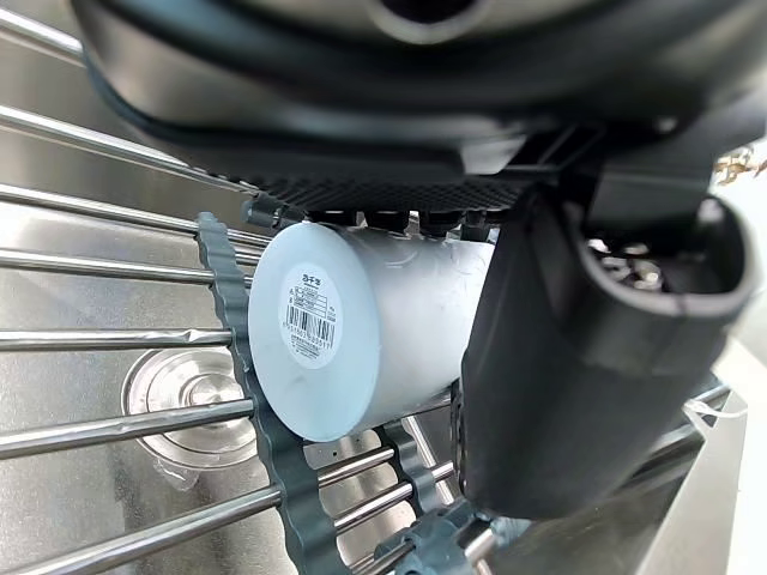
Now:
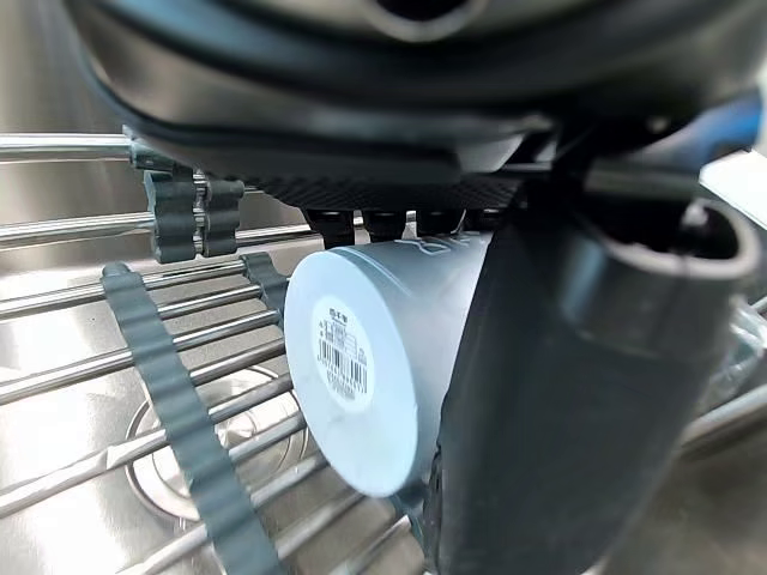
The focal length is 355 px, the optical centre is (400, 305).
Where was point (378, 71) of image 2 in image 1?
on the gripper
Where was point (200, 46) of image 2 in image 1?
on the gripper
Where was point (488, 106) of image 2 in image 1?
on the gripper
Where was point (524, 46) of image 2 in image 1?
on the gripper
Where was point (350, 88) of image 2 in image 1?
on the gripper
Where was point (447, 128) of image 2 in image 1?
on the gripper
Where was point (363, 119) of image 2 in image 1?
on the gripper
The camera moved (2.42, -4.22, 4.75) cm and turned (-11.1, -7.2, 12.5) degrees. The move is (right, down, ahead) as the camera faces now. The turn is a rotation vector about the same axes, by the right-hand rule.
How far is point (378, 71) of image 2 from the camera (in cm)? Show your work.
Match in image 1: it moves with the camera, so can't triangulate
Estimated depth ~ 4.0 cm
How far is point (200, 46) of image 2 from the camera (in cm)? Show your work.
Match in image 1: it moves with the camera, so can't triangulate
Estimated depth ~ 3.8 cm
